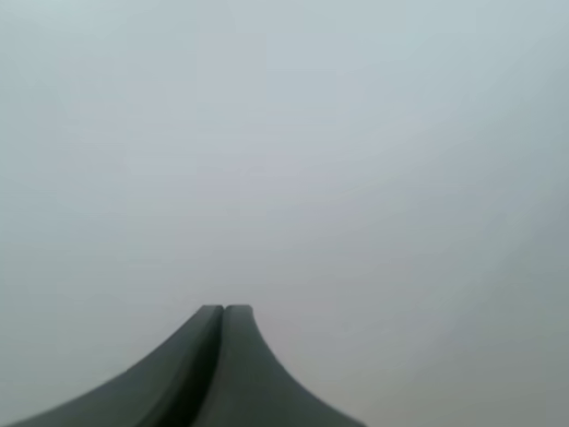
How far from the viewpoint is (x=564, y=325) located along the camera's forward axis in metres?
0.492

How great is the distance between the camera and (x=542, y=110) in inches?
20.29

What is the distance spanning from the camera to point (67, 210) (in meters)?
0.478

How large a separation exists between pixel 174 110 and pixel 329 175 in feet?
0.635

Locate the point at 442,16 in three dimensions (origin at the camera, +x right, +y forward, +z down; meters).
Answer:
(0.189, 0.514, -0.235)

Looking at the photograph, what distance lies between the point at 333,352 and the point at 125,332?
24.0 cm

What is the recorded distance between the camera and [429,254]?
19.53 inches

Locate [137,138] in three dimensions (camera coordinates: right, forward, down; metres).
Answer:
(-0.169, 0.484, -0.086)

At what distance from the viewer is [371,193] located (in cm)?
49.8

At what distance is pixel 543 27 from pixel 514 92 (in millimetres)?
88

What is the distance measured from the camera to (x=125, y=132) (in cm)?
48.4

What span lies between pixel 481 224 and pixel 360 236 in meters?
0.143

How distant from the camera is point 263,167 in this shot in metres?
0.494

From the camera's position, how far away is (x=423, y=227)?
1.634ft

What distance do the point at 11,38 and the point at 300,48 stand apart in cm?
33.4

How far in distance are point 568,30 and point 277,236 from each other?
43.3 centimetres

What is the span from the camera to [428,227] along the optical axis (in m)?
0.498

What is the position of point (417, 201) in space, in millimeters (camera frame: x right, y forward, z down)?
(155, 500, -14)
